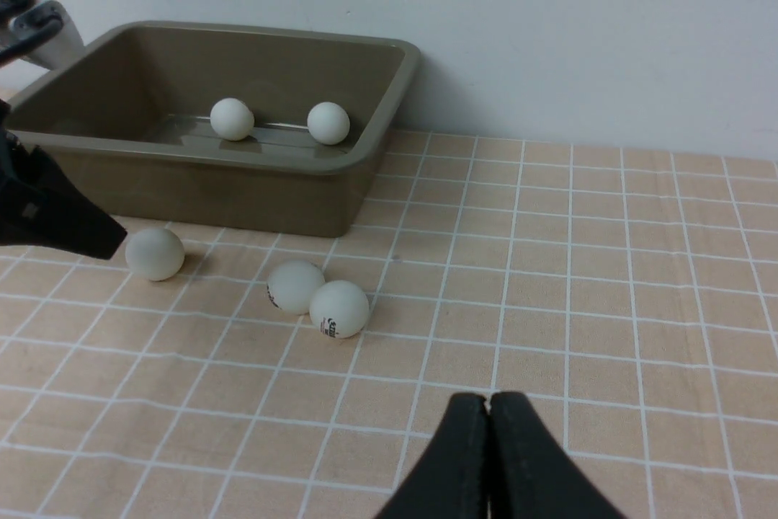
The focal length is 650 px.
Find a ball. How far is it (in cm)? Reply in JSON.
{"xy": [338, 311], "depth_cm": 43.7}
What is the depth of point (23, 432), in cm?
40.6
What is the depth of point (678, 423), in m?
0.407
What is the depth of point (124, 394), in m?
0.426
